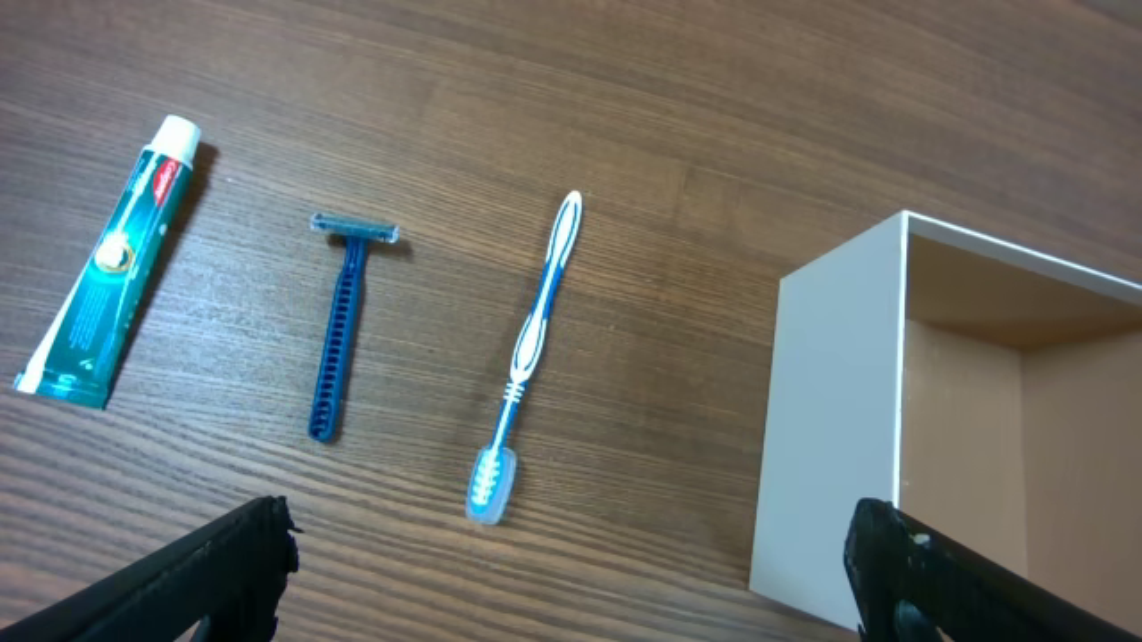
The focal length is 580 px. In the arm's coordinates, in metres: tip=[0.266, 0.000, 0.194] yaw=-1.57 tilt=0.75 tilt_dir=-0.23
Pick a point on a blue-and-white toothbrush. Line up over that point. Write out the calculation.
Blue-and-white toothbrush: at (493, 471)
Going straight down, the gripper lands at: (485, 498)
Gap right in the image ≈ 0.003 m
Gap up in the image ≈ 0.012 m
Image right, in the arm's axes = (cos(yaw), sin(yaw)) = (cos(-1.57), sin(-1.57)) = (0.001, -1.000)
Image up, in the arm's axes = (-sin(yaw), cos(yaw)) = (1.000, 0.001)
Move = gap right × image right + gap up × image up = 0.003 × (0.001, -1.000) + 0.012 × (1.000, 0.001) = (0.012, -0.003) m
Goal = tip + move = (0.266, 0.000) + (0.012, -0.003) = (0.278, -0.003) m
Distance to move = √(0.012² + (-0.003)²) = 0.012 m
Lined up before moving (within 0.02 m)? 0.012 < 0.02, so yes
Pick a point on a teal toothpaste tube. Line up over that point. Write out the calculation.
Teal toothpaste tube: at (68, 373)
Going straight down, the gripper lands at: (485, 498)
Gap right in the image ≈ -0.190 m
Gap up in the image ≈ 0.051 m
Image right, in the arm's axes = (cos(yaw), sin(yaw)) = (cos(-1.57), sin(-1.57)) = (0.001, -1.000)
Image up, in the arm's axes = (-sin(yaw), cos(yaw)) = (1.000, 0.001)
Move = gap right × image right + gap up × image up = -0.190 × (0.001, -1.000) + 0.051 × (1.000, 0.001) = (0.051, 0.190) m
Goal = tip + move = (0.266, 0.000) + (0.051, 0.190) = (0.317, 0.190) m
Distance to move = √(0.051² + 0.190²) = 0.197 m
Lined up before moving (within 0.02 m)? 0.197 ≥ 0.02, so no
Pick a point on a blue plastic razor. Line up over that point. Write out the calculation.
Blue plastic razor: at (359, 230)
Going straight down, the gripper lands at: (485, 498)
Gap right in the image ≈ -0.071 m
Gap up in the image ≈ 0.130 m
Image right, in the arm's axes = (cos(yaw), sin(yaw)) = (cos(-1.57), sin(-1.57)) = (0.001, -1.000)
Image up, in the arm's axes = (-sin(yaw), cos(yaw)) = (1.000, 0.001)
Move = gap right × image right + gap up × image up = -0.071 × (0.001, -1.000) + 0.130 × (1.000, 0.001) = (0.130, 0.071) m
Goal = tip + move = (0.266, 0.000) + (0.130, 0.071) = (0.396, 0.071) m
Distance to move = √(0.130² + 0.071²) = 0.148 m
Lined up before moving (within 0.02 m)? 0.148 ≥ 0.02, so no
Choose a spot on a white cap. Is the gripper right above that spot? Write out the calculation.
White cap: at (175, 139)
Going straight down, the gripper lands at: (485, 498)
Gap right in the image ≈ -0.161 m
Gap up in the image ≈ 0.167 m
Image right, in the arm's axes = (cos(yaw), sin(yaw)) = (cos(-1.57), sin(-1.57)) = (0.001, -1.000)
Image up, in the arm's axes = (-sin(yaw), cos(yaw)) = (1.000, 0.001)
Move = gap right × image right + gap up × image up = -0.161 × (0.001, -1.000) + 0.167 × (1.000, 0.001) = (0.167, 0.161) m
Goal = tip + move = (0.266, 0.000) + (0.167, 0.161) = (0.433, 0.161) m
Distance to move = √(0.167² + 0.161²) = 0.232 m
Lined up (within 0.02 m)? 0.232 ≥ 0.02, so no
